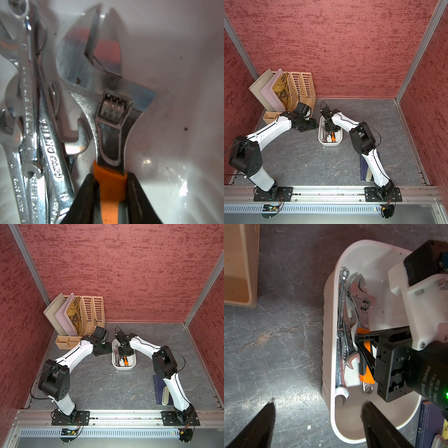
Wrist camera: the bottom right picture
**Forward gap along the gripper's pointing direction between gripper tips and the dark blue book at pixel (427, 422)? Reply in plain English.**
Roughly 13.0 centimetres.

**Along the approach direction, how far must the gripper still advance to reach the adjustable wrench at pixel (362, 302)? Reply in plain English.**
I'd say 16.6 centimetres.

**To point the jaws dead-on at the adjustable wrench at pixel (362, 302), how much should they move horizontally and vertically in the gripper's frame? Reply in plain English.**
It needs 7.8 centimetres right and 3.6 centimetres up.

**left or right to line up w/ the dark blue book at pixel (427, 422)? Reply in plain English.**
I'd say right.

